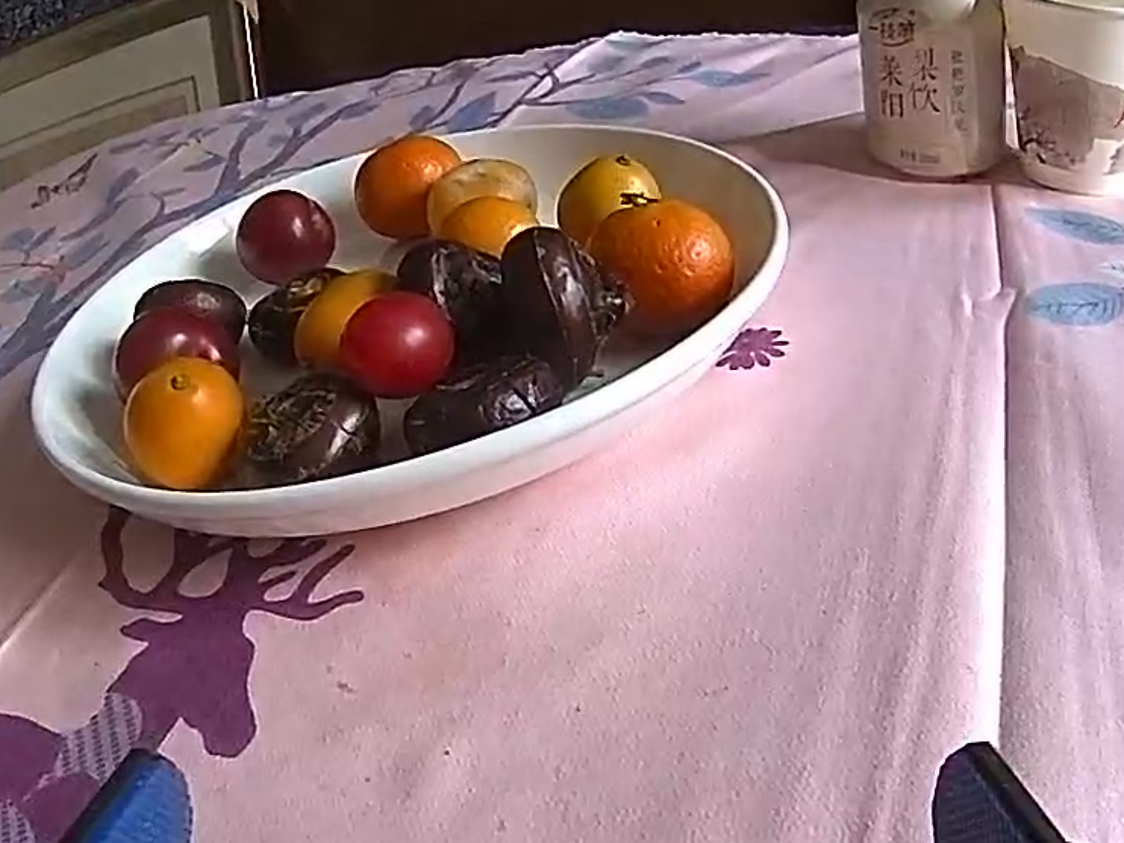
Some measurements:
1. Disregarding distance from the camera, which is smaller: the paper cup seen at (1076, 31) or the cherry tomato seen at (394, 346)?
cherry tomato
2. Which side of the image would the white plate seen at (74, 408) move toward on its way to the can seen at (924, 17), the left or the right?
right
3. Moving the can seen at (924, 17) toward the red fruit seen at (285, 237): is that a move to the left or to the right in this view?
left
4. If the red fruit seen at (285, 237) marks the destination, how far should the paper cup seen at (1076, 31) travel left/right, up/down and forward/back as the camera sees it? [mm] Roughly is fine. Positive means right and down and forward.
(-304, +76, +59)
